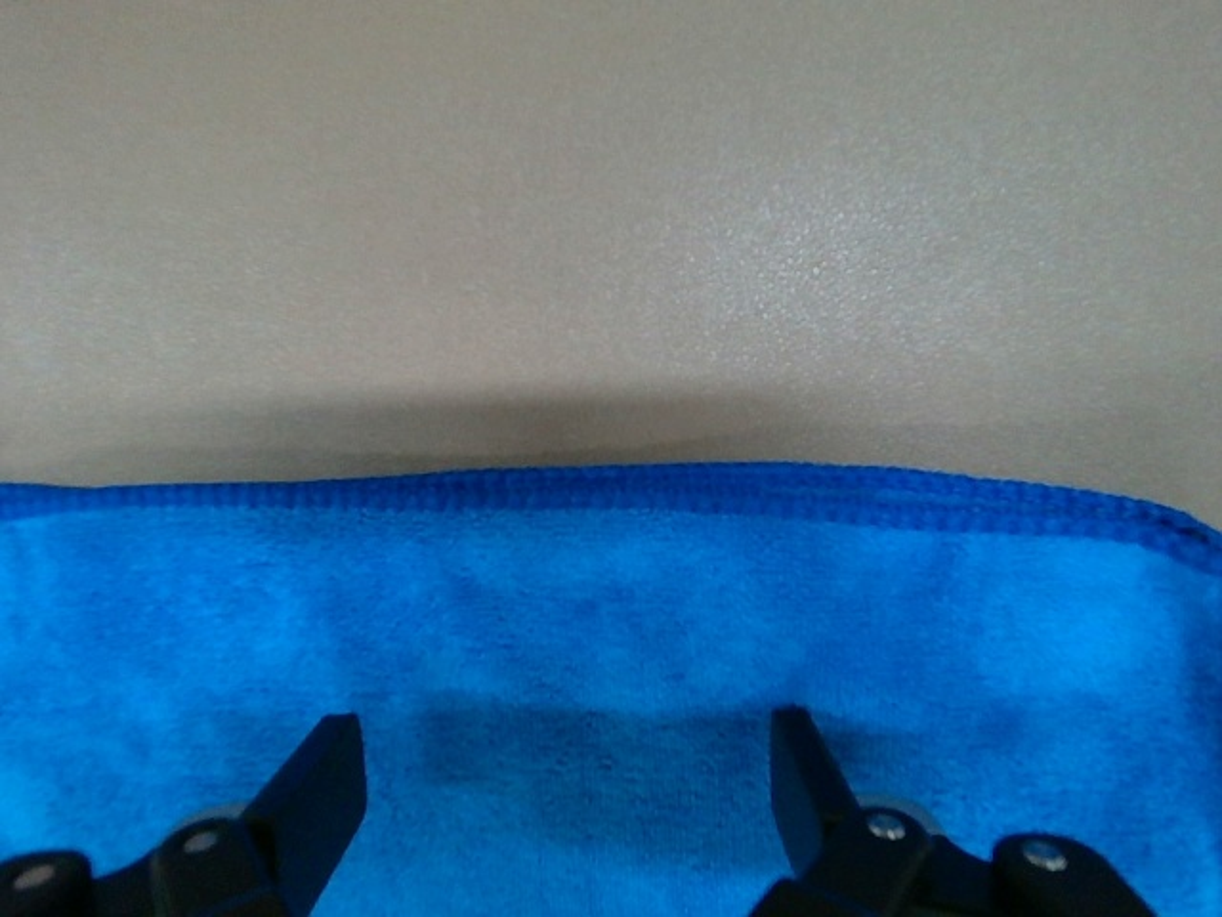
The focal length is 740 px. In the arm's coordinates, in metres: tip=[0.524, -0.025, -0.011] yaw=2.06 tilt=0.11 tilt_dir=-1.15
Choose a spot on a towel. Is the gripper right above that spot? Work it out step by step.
Towel: pixel (611, 631)
Going straight down, the gripper lands at: (567, 730)
Offset right in the picture ~ 0.011 m
Offset up in the picture ~ 0.027 m
Picture right, in the arm's axes = (cos(yaw), sin(yaw)) = (cos(2.06), sin(2.06)) = (-0.470, 0.883)
Picture up, in the arm's axes = (-sin(yaw), cos(yaw)) = (-0.883, -0.470)
Move = offset right * picture right + offset up * picture up = 0.011 * (-0.470, 0.883) + 0.027 * (-0.883, -0.470) = (-0.029, -0.003) m
Target = tip + move = (0.524, -0.025) + (-0.029, -0.003) = (0.495, -0.028) m
Distance to move = sqrt((-0.029)**2 + (-0.003)**2) = 0.029 m
Lined up (within 0.02 m)? 0.029 >= 0.02, so no
